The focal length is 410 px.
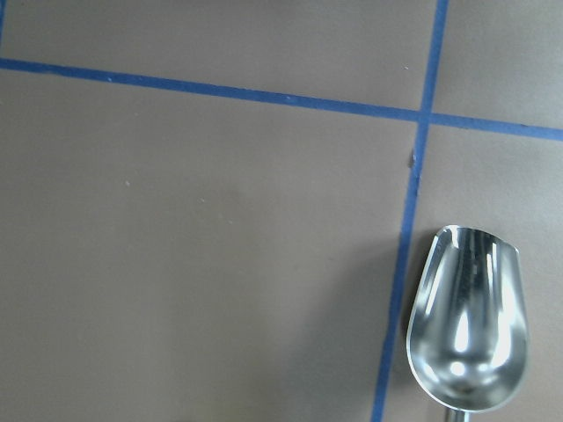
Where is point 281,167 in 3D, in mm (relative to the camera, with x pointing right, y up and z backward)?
(-1, 38, -367)

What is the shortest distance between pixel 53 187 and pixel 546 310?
1.514ft

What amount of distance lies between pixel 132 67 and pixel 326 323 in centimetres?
29.3

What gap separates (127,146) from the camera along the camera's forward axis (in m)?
0.372

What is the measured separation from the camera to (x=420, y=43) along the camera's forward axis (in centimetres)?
36.1

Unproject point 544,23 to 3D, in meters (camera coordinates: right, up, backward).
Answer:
(0.231, 0.165, -0.357)

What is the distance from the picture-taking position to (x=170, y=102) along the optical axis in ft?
1.214

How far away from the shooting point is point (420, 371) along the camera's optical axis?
0.329 m

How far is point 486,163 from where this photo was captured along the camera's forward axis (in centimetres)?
36.1

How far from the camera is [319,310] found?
369mm

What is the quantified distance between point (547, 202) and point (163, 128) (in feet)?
1.150

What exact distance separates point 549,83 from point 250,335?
34.9 centimetres

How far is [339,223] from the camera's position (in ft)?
1.203

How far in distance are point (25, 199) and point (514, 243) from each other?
44.7cm

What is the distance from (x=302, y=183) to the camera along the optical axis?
36.7cm

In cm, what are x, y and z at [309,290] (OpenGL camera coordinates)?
(2.4, -7.3, -36.9)

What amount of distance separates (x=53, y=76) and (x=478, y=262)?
415 mm

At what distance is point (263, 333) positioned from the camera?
1.217ft
